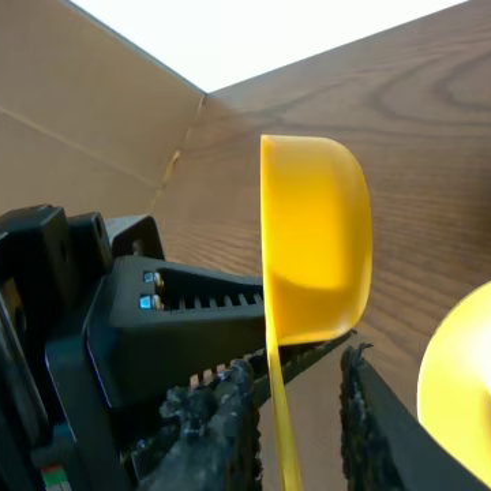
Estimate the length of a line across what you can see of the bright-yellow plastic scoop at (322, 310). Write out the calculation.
True size ≈ 2.5 cm
Edge pixels: (265, 313), (363, 309)
Size in pixels = √((363 - 265)² + (313 - 309)²) = 98 px
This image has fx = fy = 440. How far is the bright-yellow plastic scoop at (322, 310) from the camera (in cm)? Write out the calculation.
Distance = focal length × true size / size in pixels = 440 × 2.5 / 98 = 11.2 cm
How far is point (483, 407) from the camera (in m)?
0.232
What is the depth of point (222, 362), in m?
0.122
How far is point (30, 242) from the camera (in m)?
0.109
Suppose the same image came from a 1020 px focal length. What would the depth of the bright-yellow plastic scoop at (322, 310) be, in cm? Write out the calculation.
Distance = focal length × true size / size in pixels = 1020 × 2.5 / 98 = 26.0 cm
